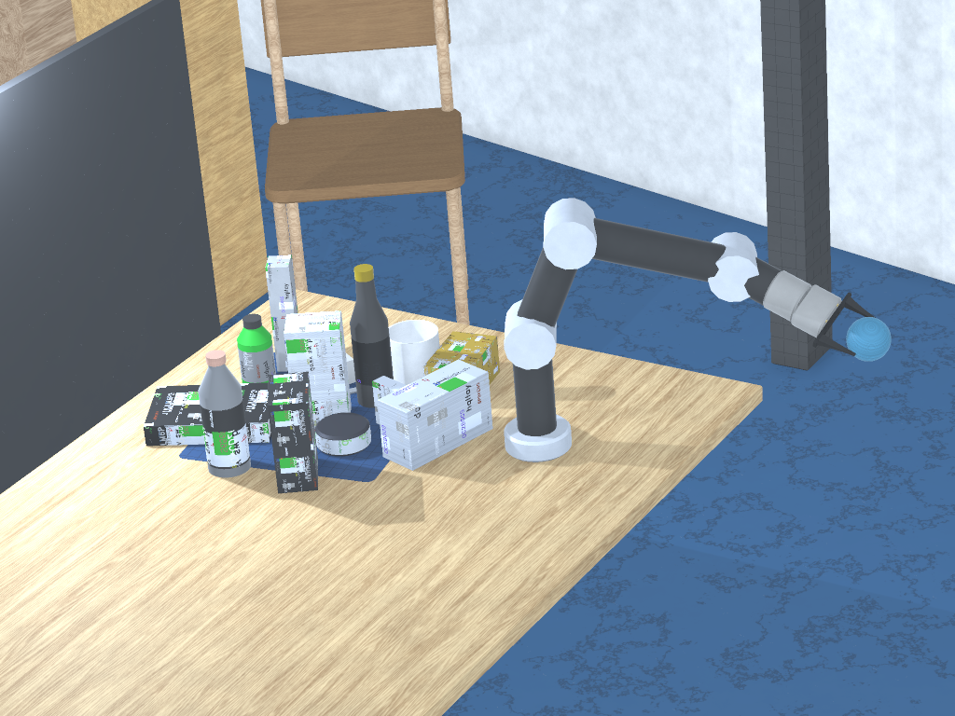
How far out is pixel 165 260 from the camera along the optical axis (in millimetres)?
5115

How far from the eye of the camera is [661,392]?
4.72 meters

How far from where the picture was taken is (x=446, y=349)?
4.76m

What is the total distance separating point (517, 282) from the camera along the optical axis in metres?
7.11

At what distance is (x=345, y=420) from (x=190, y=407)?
0.848ft

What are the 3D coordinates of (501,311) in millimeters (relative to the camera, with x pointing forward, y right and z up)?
(6983, 55, 107)

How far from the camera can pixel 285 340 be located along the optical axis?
15.159 ft

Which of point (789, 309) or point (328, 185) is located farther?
point (328, 185)

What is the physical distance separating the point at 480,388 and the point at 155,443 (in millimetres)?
520

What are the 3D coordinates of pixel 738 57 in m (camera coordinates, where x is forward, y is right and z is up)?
(7.142, 0.620, 0.716)

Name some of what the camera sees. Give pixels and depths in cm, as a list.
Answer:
- box (281, 301): 481.2 cm

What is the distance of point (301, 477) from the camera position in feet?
14.78

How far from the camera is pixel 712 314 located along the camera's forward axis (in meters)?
6.89

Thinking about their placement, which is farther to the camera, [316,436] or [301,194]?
[301,194]

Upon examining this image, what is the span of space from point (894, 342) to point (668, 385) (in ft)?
6.79

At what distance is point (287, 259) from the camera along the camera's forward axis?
15.764ft

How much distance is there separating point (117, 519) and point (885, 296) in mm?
2870

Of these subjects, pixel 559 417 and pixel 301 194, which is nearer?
pixel 559 417
